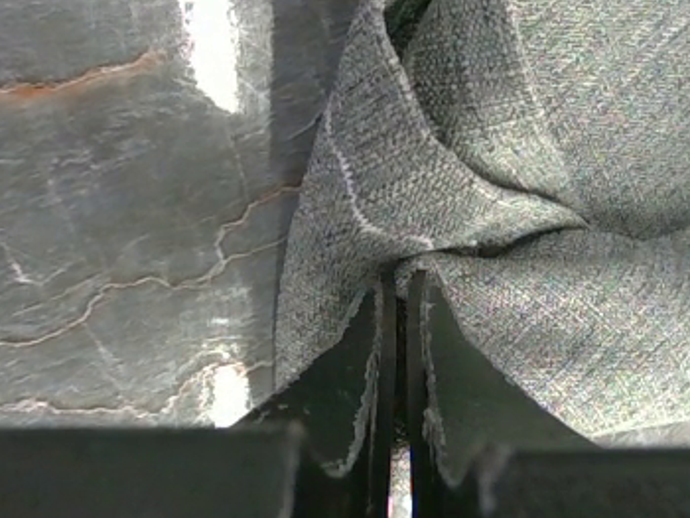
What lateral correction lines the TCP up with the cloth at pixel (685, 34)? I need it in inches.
Just about 2.6 in to the right.
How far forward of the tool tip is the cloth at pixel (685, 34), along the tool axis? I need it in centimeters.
6.6 cm ahead.
